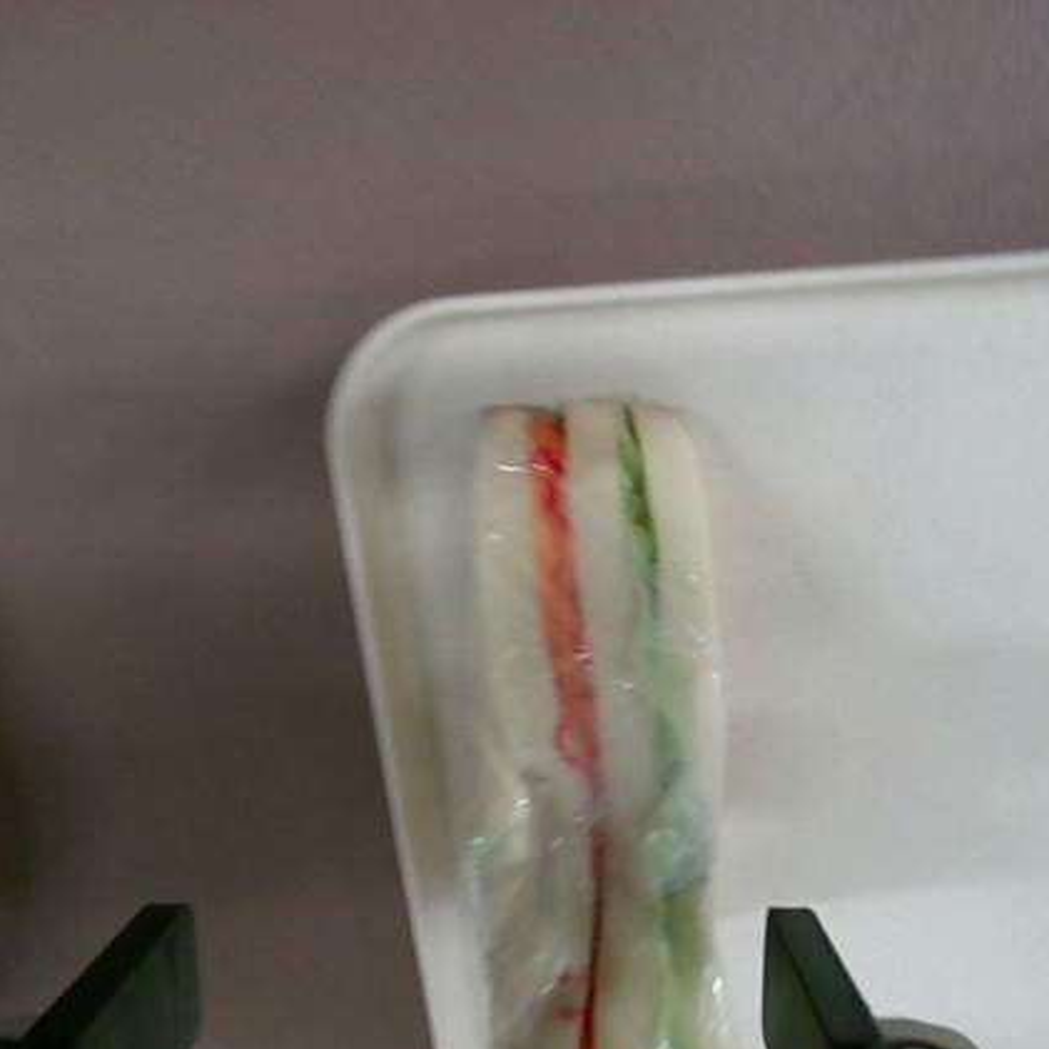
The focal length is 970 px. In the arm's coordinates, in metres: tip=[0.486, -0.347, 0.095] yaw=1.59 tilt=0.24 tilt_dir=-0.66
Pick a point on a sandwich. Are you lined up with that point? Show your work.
Sandwich: at (601, 776)
Where the gripper would land: (529, 796)
Error right in the image ~ 0.015 m
Error up in the image ~ 0.004 m
Image right, in the arm's axes = (cos(yaw), sin(yaw)) = (cos(1.59), sin(1.59)) = (-0.019, 1.000)
Image up, in the arm's axes = (-sin(yaw), cos(yaw)) = (-1.000, -0.019)
Move = error right * image right + error up * image up = 0.015 * (-0.019, 1.000) + 0.004 * (-1.000, -0.019) = (-0.004, 0.015) m
New position = tip + move = (0.486, -0.347) + (-0.004, 0.015) = (0.482, -0.332) m
Distance to move = sqrt((-0.004)**2 + 0.015**2) = 0.016 m
Lined up (within 0.02 m)? 0.016 < 0.02, so yes
